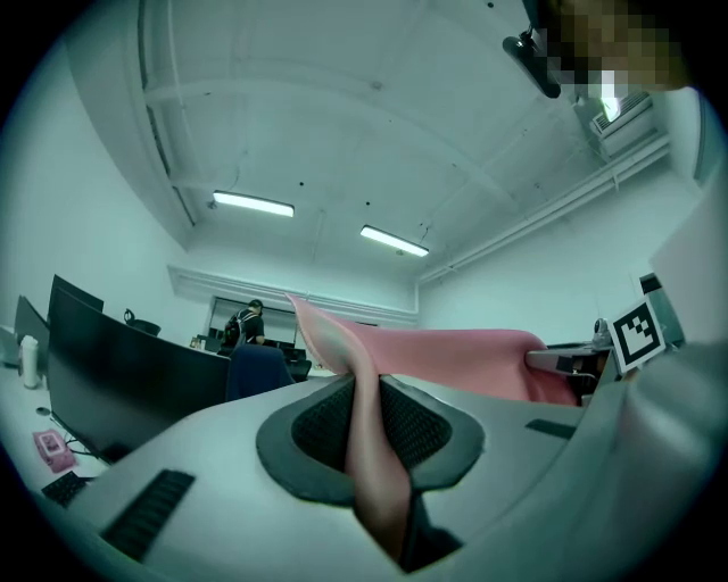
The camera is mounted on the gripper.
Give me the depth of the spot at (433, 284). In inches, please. 151.2 inches.
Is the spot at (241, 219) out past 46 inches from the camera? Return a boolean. True
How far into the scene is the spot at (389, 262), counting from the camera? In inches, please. 163.9 inches, roughly.
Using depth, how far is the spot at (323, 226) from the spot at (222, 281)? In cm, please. Roughly 204.7 centimetres.
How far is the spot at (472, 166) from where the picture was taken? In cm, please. 168.4 centimetres from the camera.
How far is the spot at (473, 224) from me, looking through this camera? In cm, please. 263.6 centimetres from the camera.
